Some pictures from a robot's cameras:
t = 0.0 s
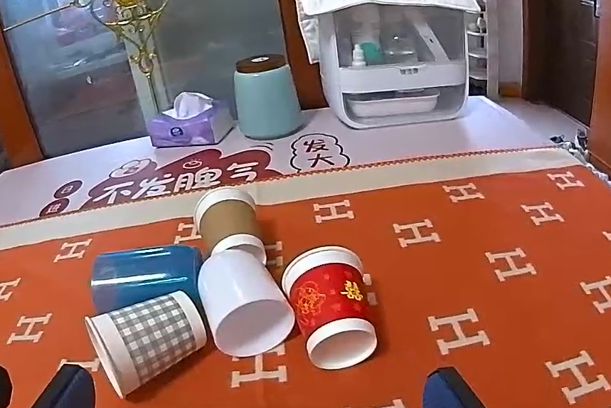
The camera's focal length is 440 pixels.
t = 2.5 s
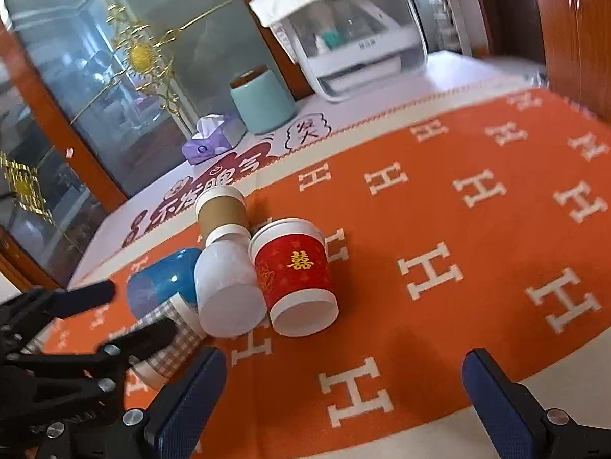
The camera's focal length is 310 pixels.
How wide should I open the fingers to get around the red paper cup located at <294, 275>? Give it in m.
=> About 0.058 m
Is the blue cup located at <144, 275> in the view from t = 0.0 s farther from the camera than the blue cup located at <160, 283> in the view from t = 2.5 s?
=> Yes
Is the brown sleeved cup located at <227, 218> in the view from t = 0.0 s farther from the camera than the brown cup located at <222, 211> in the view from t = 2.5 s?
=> Yes
